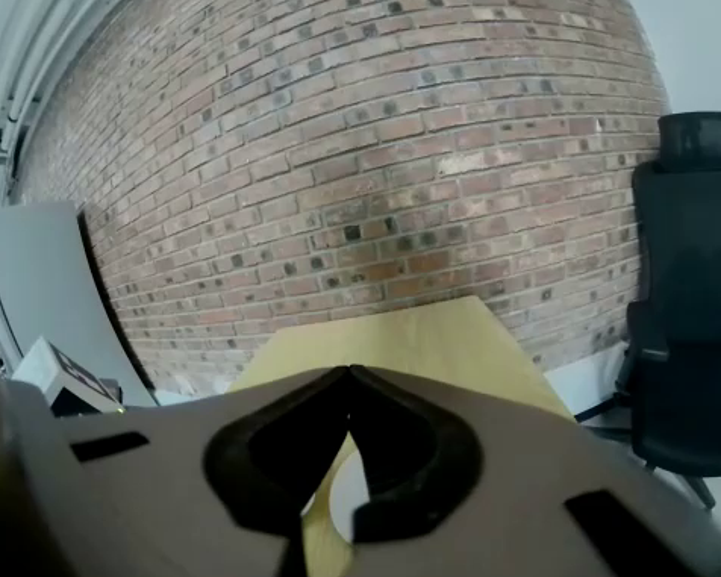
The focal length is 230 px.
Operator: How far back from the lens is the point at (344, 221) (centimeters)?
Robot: The camera is 58.4 cm from the point at (344, 221).
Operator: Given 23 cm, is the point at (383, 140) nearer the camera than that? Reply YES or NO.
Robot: NO
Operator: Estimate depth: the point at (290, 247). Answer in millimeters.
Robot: 628 mm, roughly.
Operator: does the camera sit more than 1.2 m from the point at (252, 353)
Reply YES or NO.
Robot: NO
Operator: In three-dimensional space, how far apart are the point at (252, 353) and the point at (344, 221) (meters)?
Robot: Estimated: 0.599 m.
